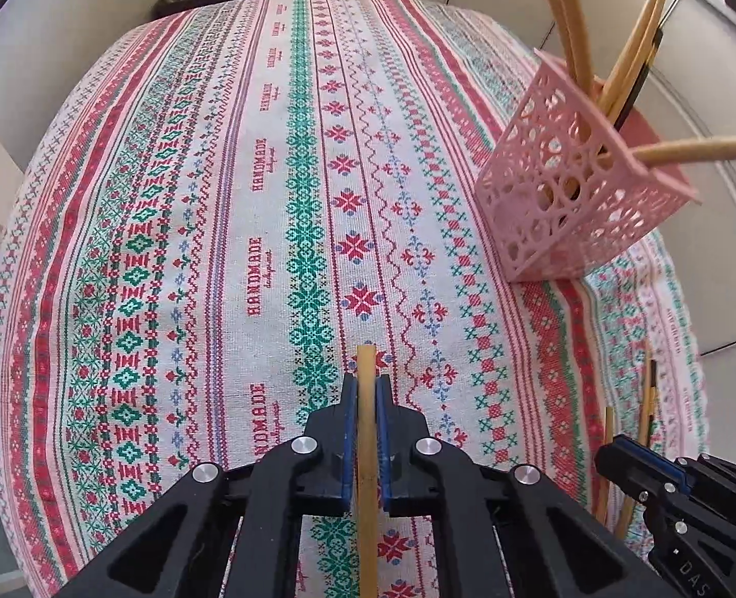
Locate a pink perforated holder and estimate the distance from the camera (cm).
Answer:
[580,192], 9.8 cm

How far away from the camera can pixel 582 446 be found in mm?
133

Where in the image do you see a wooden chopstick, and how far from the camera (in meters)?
[368, 465], 0.109 meters

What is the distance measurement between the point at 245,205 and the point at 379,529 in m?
0.17

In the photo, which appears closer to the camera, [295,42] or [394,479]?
[394,479]

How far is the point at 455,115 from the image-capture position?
0.21 meters

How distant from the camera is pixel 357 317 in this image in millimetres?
143

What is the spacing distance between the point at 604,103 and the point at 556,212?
0.05m

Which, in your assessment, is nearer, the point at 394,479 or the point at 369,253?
the point at 394,479

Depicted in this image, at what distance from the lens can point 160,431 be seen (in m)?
0.11

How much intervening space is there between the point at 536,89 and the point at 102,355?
0.785ft

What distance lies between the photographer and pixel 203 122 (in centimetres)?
17.5

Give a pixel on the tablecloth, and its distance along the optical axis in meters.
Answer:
[215,228], 0.149 meters

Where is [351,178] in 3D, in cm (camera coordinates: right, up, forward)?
(-1.0, 6.9, 17.3)

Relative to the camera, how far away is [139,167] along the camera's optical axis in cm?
15.6

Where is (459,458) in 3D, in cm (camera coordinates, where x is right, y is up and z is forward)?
(2.4, -4.1, 7.2)

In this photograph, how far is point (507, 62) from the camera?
0.29 m

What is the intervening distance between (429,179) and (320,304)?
0.340 feet

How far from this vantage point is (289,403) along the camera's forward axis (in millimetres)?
124

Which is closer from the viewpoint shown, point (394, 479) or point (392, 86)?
point (394, 479)
